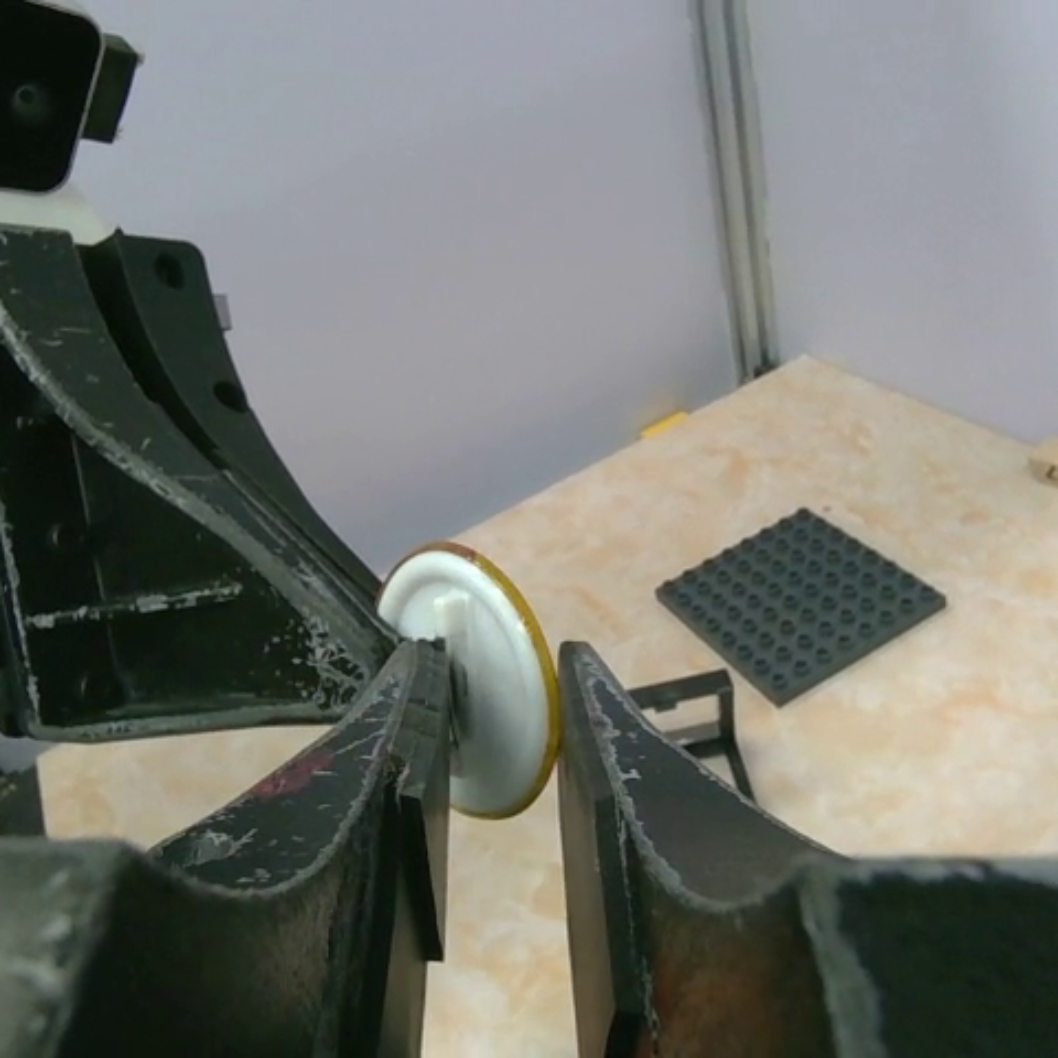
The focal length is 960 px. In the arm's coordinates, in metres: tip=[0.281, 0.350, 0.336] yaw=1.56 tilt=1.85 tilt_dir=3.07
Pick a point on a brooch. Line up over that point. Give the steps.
Brooch: pixel (477, 684)
Where the gripper would land: (504, 666)
Gap right in the picture ≈ -0.003 m
Gap up in the picture ≈ -0.008 m
Picture right, in the arm's axes = (cos(yaw), sin(yaw)) = (cos(1.56), sin(1.56)) = (0.011, 1.000)
Picture up, in the arm's axes = (-sin(yaw), cos(yaw)) = (-1.000, 0.011)
Move = gap right × picture right + gap up × picture up = -0.003 × (0.011, 1.000) + (-0.008) × (-1.000, 0.011) = (0.008, -0.003) m
Goal = tip + move = (0.281, 0.350) + (0.008, -0.003) = (0.289, 0.347) m
Distance to move = √(0.008² + (-0.003)²) = 0.009 m
Lined up before moving (within 0.02 m)? 0.009 < 0.02, so yes
